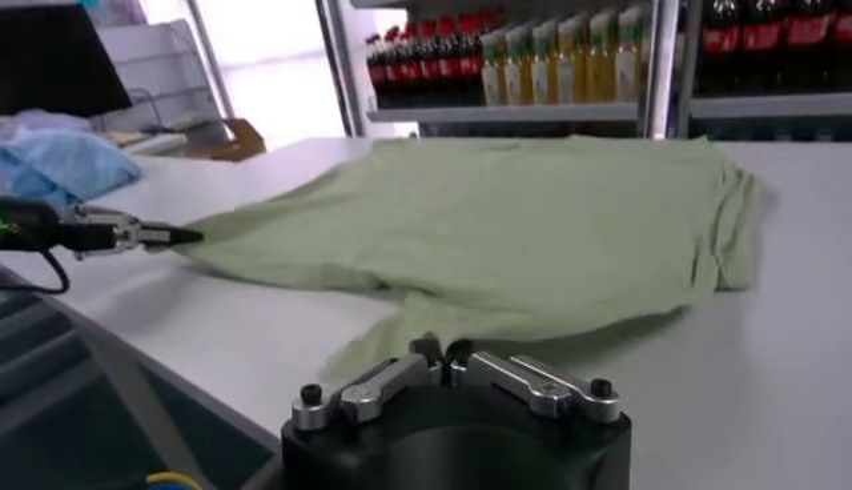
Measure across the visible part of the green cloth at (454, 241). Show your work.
Physical size ≈ 52.7 cm
Edges: (235, 278), (757, 192)
Size in pixels = √((757 − 235)² + (278 − 192)²) = 529 px
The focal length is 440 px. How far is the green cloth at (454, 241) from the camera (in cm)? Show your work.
Distance = focal length × physical size / size in pixels = 440 × 52.7 / 529 = 43.8 cm
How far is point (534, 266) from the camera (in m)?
0.382
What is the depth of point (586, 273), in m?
0.360
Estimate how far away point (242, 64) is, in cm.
278.4
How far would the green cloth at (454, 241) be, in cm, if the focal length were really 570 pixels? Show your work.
Distance = focal length × physical size / size in pixels = 570 × 52.7 / 529 = 56.8 cm
